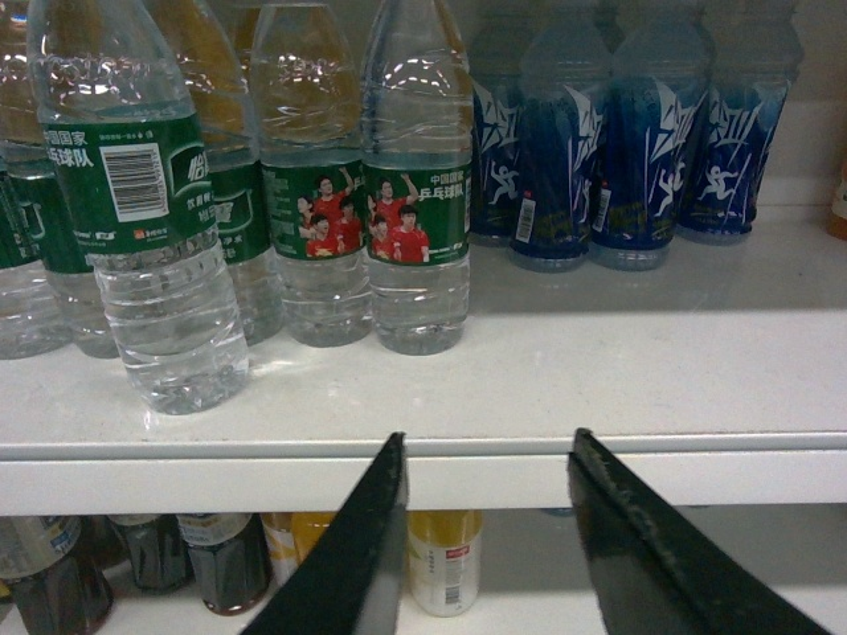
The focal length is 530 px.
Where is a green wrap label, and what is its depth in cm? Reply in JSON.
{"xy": [134, 179], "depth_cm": 21.8}
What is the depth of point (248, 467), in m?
0.263
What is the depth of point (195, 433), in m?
0.272
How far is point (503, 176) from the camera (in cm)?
46.3
